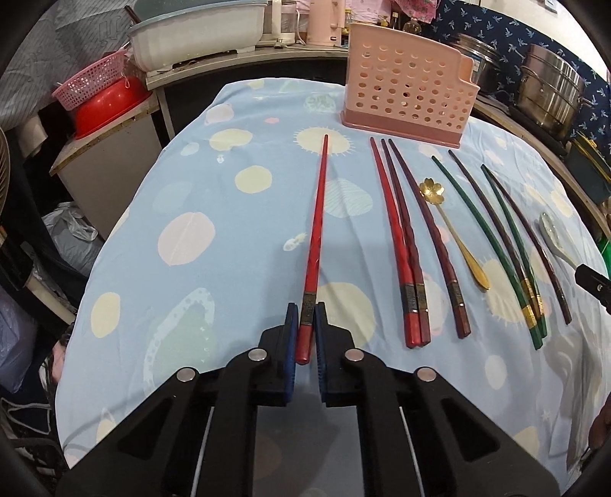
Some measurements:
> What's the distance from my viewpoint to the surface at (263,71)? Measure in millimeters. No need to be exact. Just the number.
536
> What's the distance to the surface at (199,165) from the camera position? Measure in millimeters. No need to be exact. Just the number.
213
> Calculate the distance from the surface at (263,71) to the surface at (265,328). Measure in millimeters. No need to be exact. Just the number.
701
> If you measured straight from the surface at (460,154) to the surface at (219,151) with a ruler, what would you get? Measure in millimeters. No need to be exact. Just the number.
317
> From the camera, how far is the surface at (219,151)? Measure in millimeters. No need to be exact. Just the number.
229
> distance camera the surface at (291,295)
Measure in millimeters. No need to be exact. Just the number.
136
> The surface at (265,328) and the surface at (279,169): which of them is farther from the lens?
surface at (279,169)
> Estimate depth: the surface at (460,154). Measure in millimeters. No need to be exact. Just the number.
262
